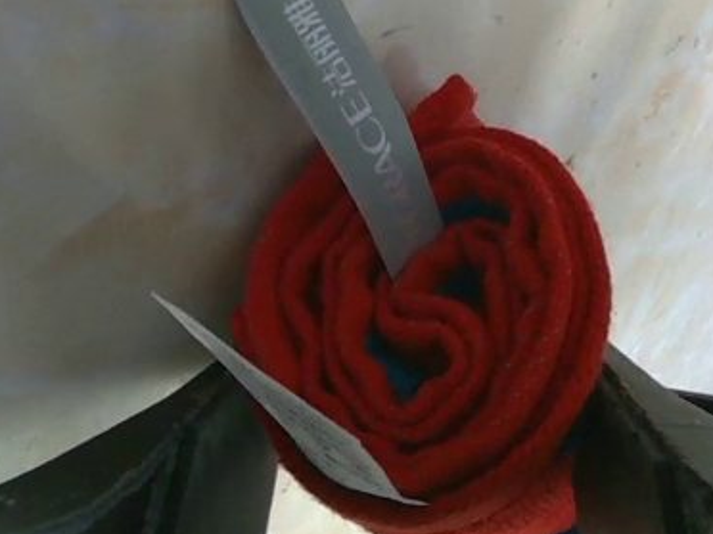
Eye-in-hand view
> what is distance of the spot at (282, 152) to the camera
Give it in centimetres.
approximately 12.9 cm
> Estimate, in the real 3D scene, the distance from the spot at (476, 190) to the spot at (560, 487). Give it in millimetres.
approximately 49 mm
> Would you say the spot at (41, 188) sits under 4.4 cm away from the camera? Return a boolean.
false
